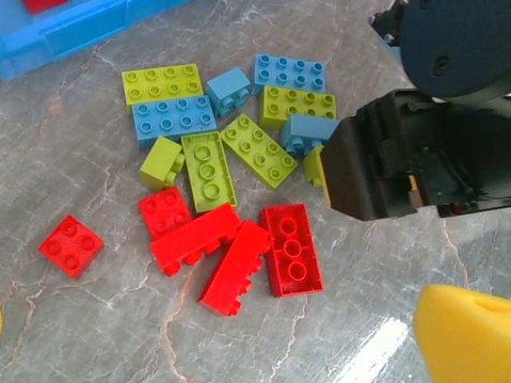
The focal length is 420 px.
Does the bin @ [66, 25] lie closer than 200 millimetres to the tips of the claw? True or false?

false

